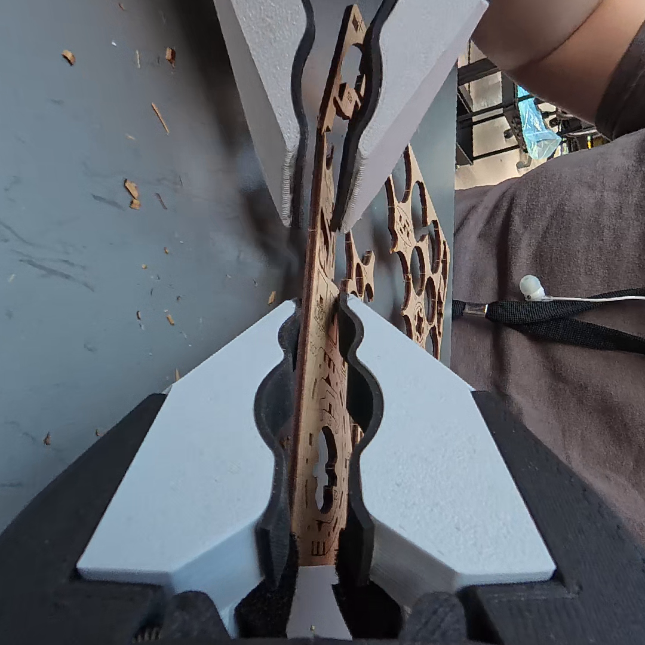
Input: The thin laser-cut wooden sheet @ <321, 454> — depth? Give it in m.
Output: 0.136 m
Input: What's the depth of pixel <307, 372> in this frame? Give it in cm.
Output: 12.6 cm
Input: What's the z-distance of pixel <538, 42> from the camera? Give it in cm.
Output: 35.2 cm
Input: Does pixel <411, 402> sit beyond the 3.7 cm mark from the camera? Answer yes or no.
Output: Yes
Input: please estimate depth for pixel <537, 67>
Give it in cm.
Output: 37.4 cm
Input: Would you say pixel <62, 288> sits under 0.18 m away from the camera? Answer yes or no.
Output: Yes
